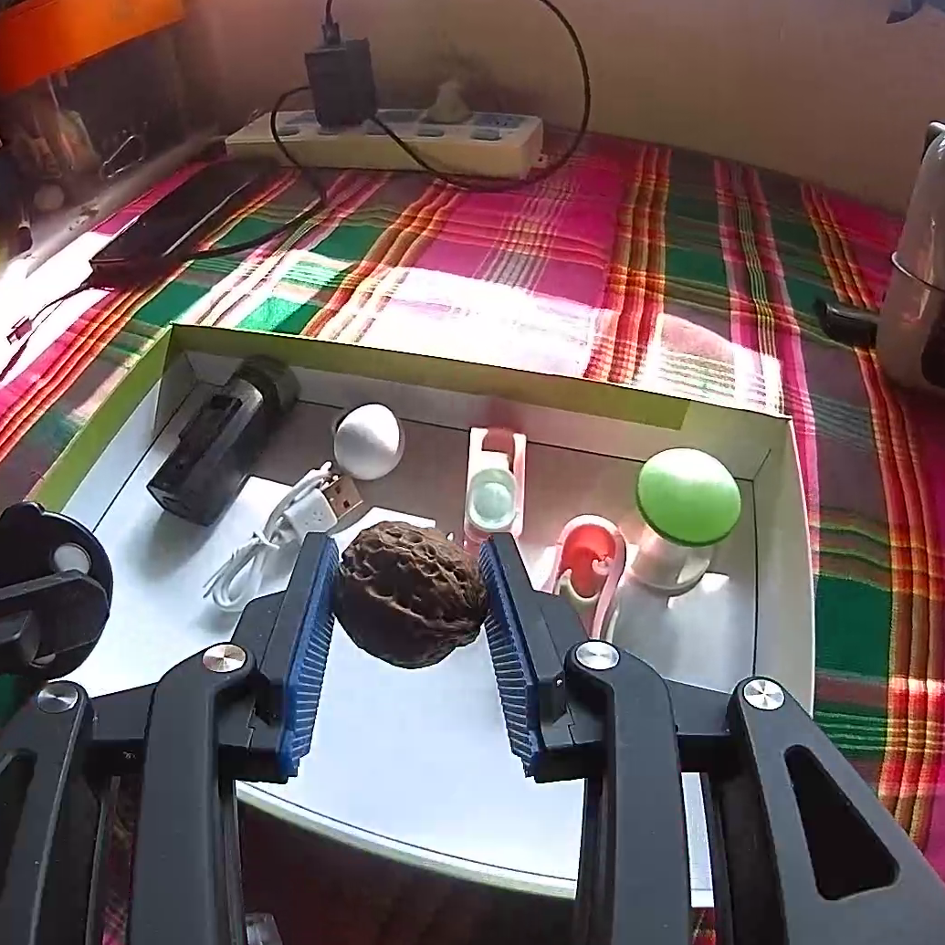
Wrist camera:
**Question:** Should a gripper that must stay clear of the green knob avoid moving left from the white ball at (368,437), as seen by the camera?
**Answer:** No.

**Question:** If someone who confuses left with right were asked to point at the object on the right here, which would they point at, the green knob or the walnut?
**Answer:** The walnut.

